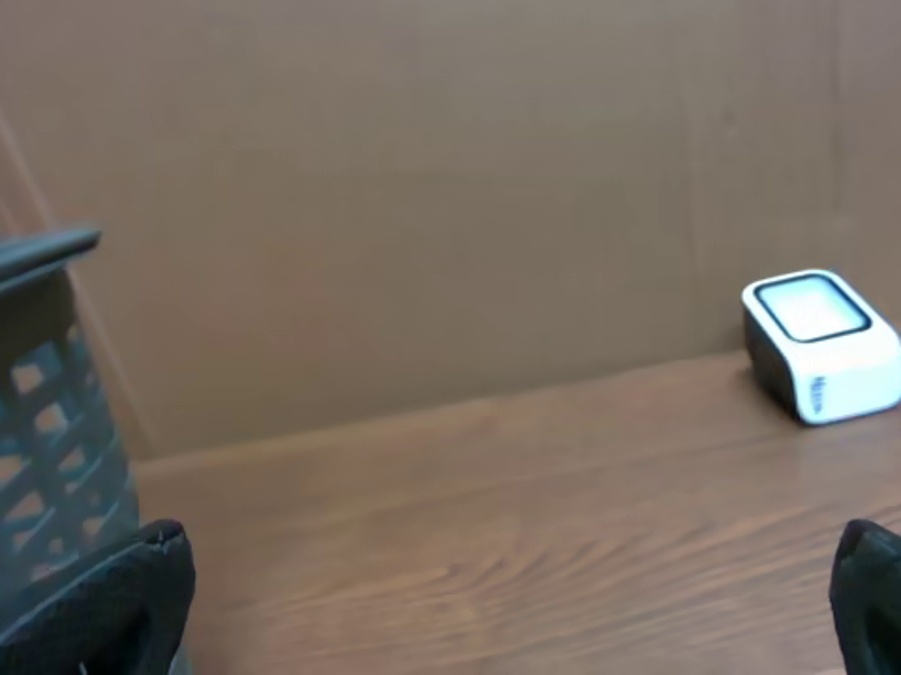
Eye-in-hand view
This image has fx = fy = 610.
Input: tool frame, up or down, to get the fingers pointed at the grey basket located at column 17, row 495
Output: down
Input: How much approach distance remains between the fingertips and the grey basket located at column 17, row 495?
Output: 0.099 m
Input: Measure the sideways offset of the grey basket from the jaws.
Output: left: 0.175 m
